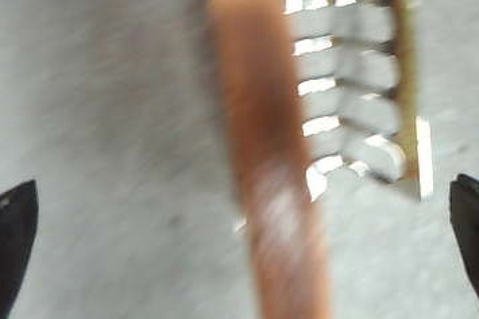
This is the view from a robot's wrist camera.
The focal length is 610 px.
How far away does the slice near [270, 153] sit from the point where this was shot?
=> Around 15.3 cm
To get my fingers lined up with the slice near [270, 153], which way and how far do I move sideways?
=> Right 0.6 cm
